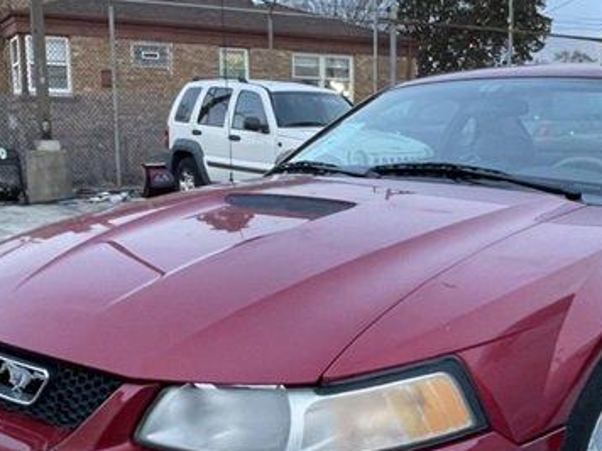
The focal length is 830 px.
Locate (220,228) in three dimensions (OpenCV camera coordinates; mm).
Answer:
(-230, 11, 2408)

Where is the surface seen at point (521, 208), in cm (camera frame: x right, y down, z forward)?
(66, -5, 247)

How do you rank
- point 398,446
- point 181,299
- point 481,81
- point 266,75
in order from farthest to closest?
point 266,75, point 481,81, point 181,299, point 398,446

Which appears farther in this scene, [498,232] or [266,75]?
[266,75]

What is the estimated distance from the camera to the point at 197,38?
22961mm

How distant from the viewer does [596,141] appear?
2920 millimetres

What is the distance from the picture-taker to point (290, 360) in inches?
63.3

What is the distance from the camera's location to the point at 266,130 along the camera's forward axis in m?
10.8

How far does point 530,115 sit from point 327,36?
70.4ft

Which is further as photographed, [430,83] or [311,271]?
[430,83]

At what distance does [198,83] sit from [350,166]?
9.38 m

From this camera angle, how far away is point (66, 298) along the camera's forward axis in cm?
197

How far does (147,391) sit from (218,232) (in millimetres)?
786

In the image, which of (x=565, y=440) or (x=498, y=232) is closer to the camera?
(x=565, y=440)

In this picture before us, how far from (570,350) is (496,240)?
1.35ft

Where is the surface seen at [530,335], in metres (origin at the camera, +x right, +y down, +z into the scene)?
(0.50, 0.24, 1.77)

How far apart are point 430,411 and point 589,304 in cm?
58

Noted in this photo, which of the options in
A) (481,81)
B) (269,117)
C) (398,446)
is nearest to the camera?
(398,446)

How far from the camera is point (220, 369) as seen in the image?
1.62 m

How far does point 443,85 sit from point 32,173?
32.2 feet

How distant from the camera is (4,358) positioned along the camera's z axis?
1.90 m

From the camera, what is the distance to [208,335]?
1.71m

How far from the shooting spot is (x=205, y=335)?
171 centimetres
